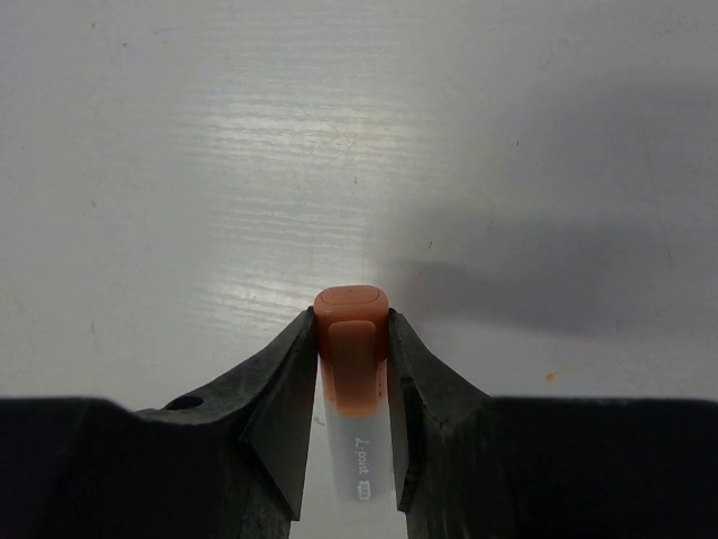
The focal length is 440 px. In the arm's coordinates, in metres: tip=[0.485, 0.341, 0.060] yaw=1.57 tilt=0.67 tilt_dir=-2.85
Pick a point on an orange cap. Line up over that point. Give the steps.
Orange cap: at (352, 313)
Where the gripper would land: (352, 321)
Error right in the image ≈ 0.004 m
Error up in the image ≈ 0.008 m
Image right, in the arm's axes = (cos(yaw), sin(yaw)) = (cos(1.57), sin(1.57)) = (0.001, 1.000)
Image up, in the arm's axes = (-sin(yaw), cos(yaw)) = (-1.000, 0.001)
Move = error right * image right + error up * image up = 0.004 * (0.001, 1.000) + 0.008 * (-1.000, 0.001) = (-0.008, 0.004) m
New position = tip + move = (0.485, 0.341) + (-0.008, 0.004) = (0.477, 0.345) m
Distance to move = sqrt((-0.008)^2 + 0.004^2) = 0.009 m
Already lined up (within 0.02 m)? 0.009 < 0.02, so yes
